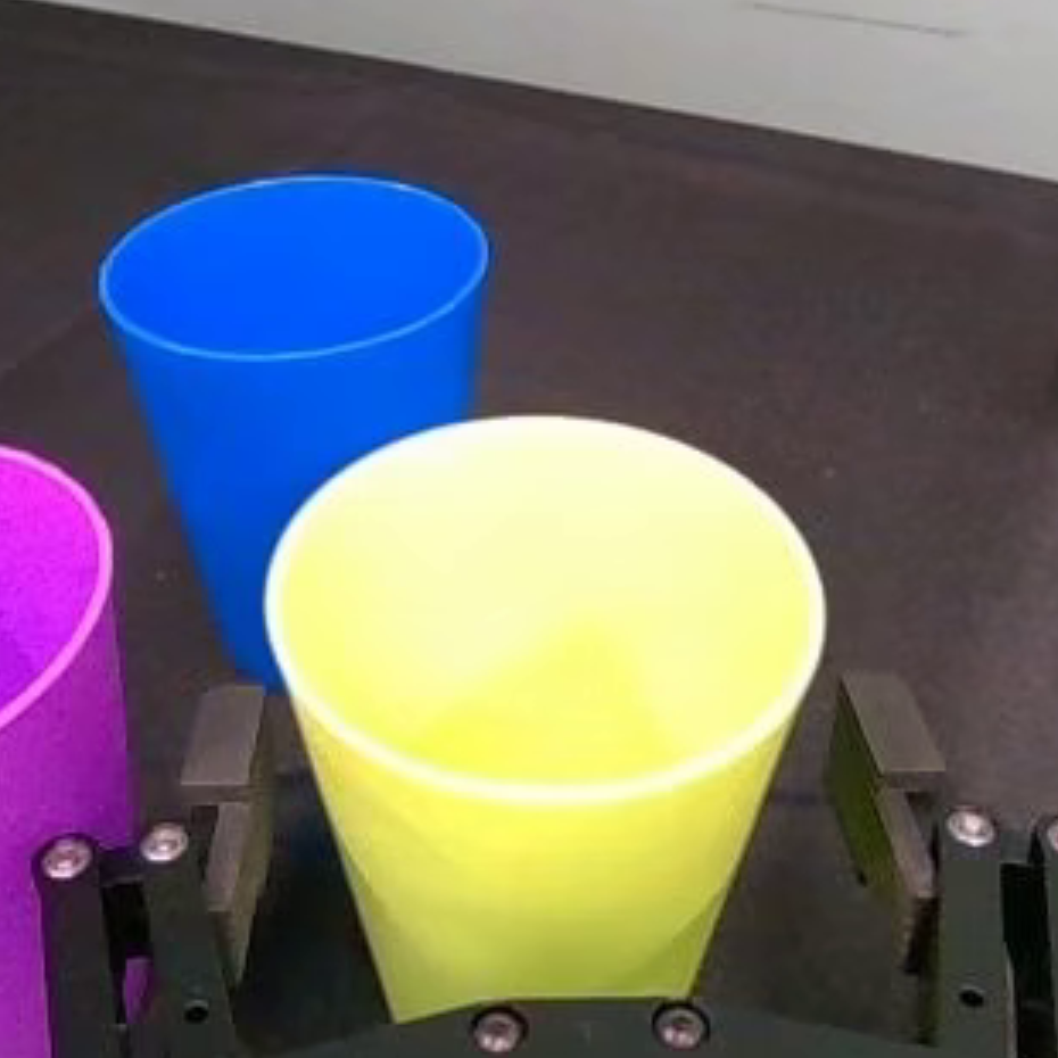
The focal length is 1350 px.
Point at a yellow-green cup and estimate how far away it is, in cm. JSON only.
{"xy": [547, 626], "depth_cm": 19.2}
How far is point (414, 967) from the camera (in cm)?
16.3
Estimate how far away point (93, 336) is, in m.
0.362
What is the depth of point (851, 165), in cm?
43.2
